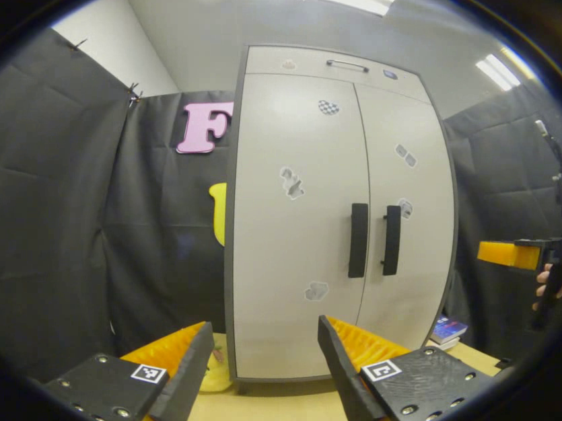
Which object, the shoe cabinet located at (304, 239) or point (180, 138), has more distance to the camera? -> point (180, 138)
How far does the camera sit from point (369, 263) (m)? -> about 0.408 meters
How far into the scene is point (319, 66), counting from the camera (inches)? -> about 17.6 inches
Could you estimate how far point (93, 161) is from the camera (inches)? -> about 26.4 inches
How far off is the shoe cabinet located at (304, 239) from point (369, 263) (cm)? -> about 15.5 centimeters
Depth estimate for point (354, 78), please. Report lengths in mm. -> about 459 millimeters
